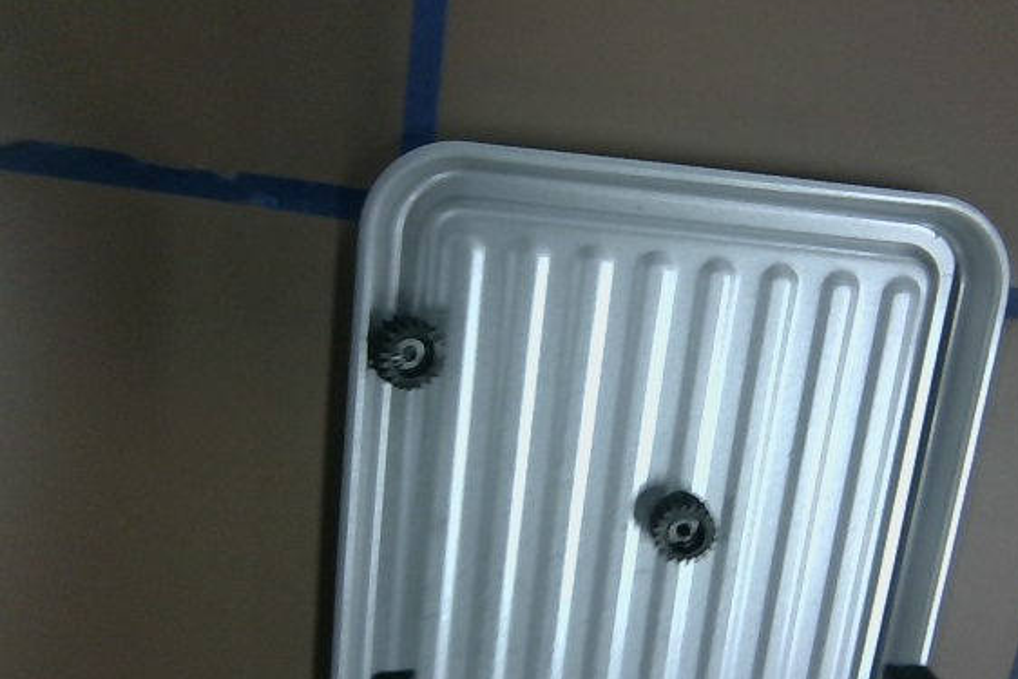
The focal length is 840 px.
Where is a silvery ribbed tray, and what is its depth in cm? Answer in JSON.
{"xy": [460, 201], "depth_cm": 25.7}
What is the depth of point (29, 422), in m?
0.267
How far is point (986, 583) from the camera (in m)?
0.302
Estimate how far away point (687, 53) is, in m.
0.254
